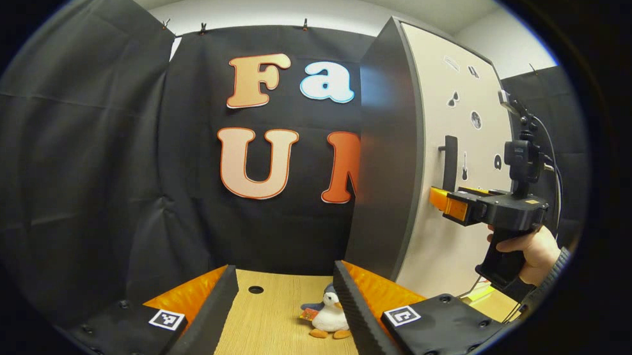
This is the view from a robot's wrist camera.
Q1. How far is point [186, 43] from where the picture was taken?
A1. 66.4 cm

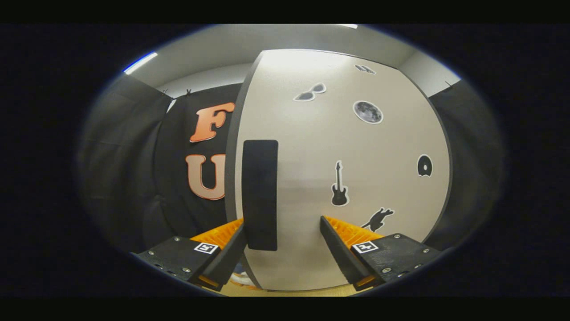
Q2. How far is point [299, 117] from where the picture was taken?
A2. 17.0 cm

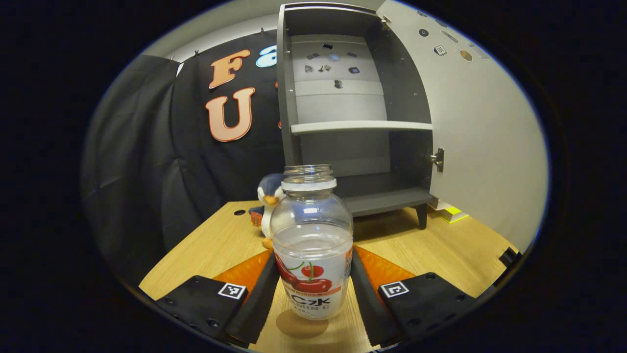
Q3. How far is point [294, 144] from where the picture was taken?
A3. 32.6 cm

